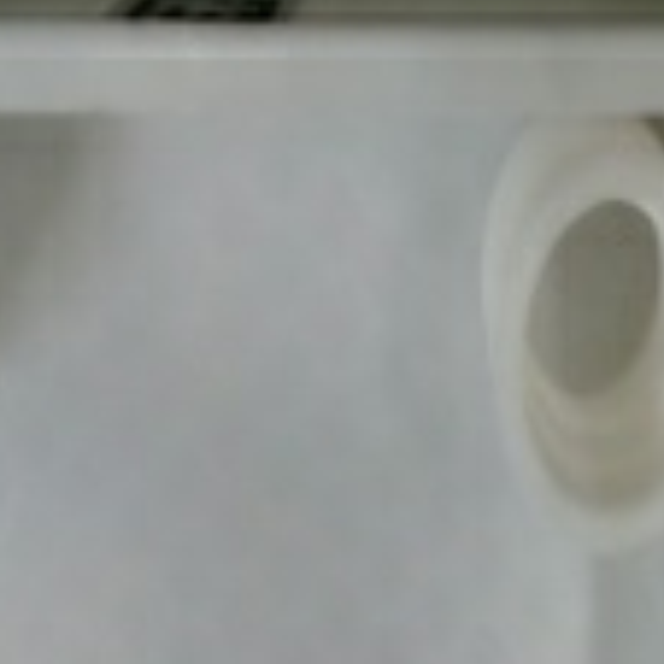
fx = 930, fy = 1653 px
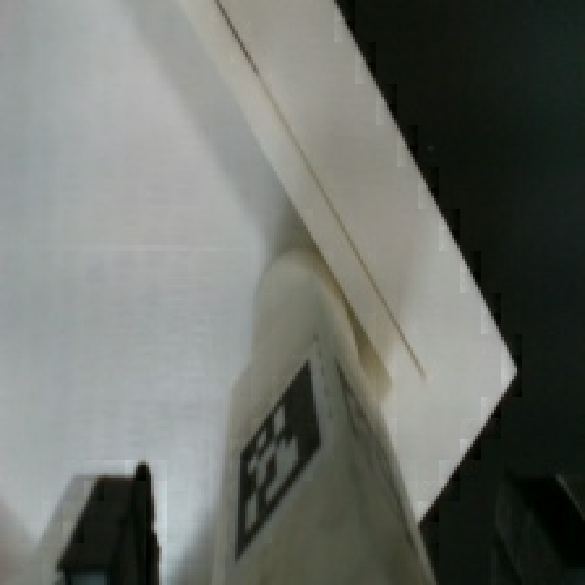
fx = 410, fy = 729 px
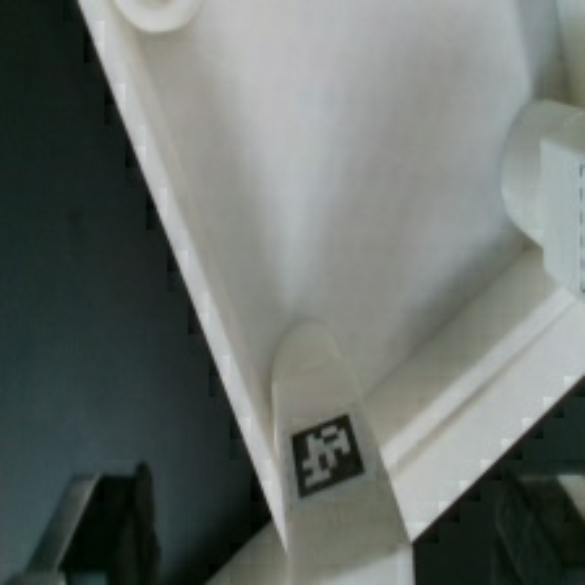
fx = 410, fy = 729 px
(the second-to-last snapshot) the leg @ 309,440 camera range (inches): 2.9
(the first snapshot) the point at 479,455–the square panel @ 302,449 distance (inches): 1.2
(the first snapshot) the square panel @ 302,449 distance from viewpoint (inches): 6.3
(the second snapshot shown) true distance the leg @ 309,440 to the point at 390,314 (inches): 2.1
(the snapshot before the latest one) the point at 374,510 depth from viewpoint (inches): 2.4
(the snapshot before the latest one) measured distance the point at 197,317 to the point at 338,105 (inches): 2.6
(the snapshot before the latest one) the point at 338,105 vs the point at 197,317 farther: point at 197,317
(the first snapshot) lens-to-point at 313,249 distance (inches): 6.0
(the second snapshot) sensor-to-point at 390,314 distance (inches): 4.7
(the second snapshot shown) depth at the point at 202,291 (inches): 5.6
